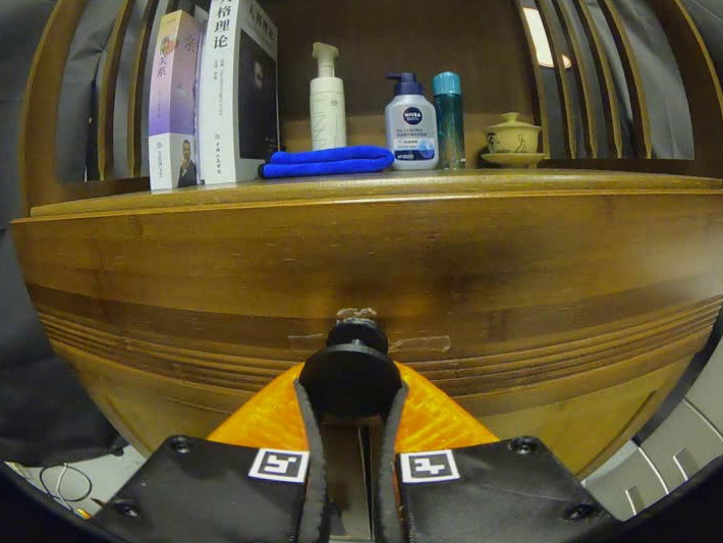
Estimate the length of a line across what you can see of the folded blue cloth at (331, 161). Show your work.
Real span ≈ 13.5 cm
Edge pixels: (261, 166), (393, 157)
Span in pixels = √((393 − 261)² + (166 − 157)²) = 132 px
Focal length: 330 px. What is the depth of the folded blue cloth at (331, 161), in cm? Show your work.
Depth = focal length × real span ÷ span in pixels = 330 × 13.5 ÷ 132 = 33.8 cm
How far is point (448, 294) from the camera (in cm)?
15.0
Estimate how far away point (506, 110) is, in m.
0.458
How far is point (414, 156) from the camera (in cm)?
37.7
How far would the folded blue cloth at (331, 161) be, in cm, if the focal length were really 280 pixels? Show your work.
Depth = focal length × real span ÷ span in pixels = 280 × 13.5 ÷ 132 = 28.6 cm
